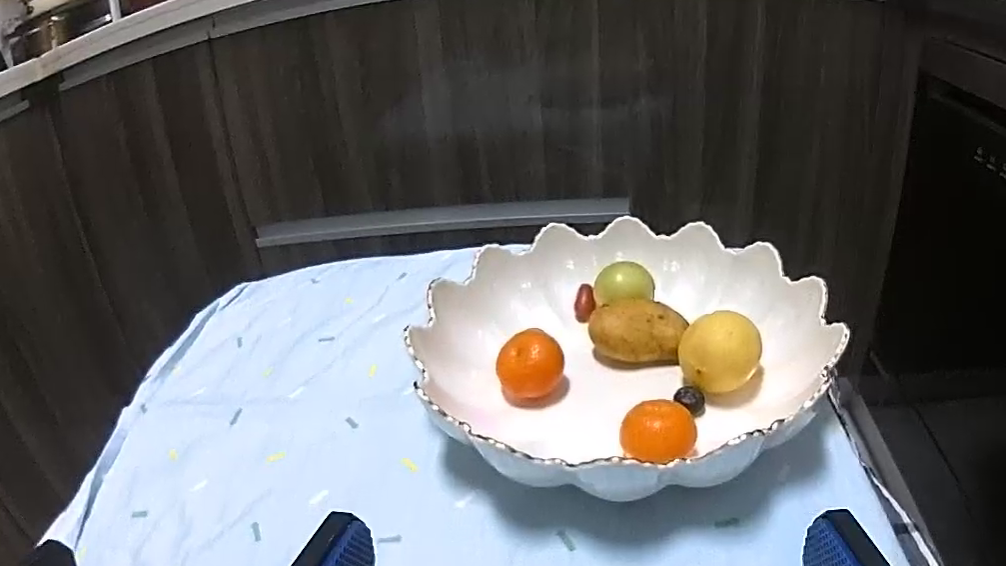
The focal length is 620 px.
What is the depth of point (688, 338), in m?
0.41
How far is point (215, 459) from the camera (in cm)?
38.1
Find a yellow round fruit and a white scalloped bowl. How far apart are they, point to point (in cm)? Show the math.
Yellow round fruit: at (719, 350), depth ~ 39.0 cm
White scalloped bowl: at (564, 441), depth ~ 38.8 cm
Gap in the image plane ~ 11.5 cm
Depth gap = 39.0 - 38.8 = 0.2 cm
Distance = sqrt(gap in the image plane**2 + depth gap**2) = sqrt(11.5**2 + 0.2**2) = 11.5 cm
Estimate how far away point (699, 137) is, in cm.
81.0
